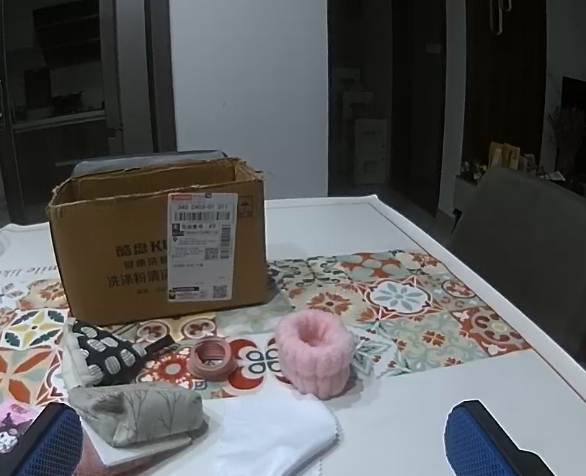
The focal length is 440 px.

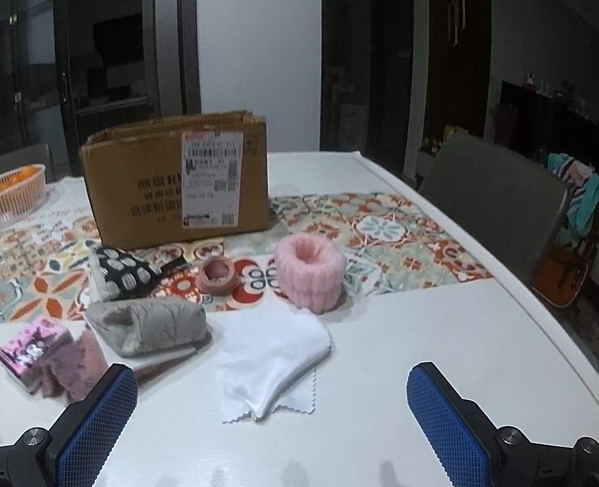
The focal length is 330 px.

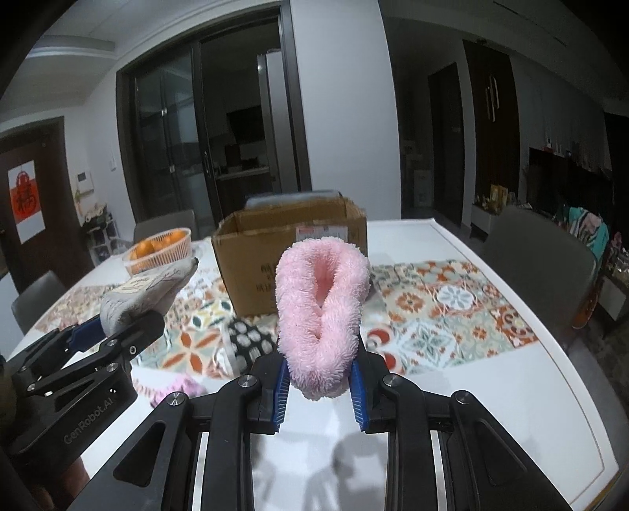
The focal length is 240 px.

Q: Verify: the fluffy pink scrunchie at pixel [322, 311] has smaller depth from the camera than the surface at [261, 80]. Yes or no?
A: Yes
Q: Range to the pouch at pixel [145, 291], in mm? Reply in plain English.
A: Depth: 122 mm.
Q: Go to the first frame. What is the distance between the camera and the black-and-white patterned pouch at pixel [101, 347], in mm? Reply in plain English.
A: Close to 366 mm.
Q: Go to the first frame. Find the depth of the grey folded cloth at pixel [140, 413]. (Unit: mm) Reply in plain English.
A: I'd say 284 mm.
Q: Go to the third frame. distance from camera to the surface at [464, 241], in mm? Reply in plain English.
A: The depth is 2234 mm.
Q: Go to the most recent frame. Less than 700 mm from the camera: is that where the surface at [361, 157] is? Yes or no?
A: No
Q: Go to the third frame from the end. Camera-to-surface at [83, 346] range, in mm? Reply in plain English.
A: Around 349 mm.
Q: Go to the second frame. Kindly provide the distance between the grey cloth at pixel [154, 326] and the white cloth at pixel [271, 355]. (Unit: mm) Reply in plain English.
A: Looks like 98 mm.
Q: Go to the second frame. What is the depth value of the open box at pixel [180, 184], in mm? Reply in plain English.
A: Its depth is about 382 mm.
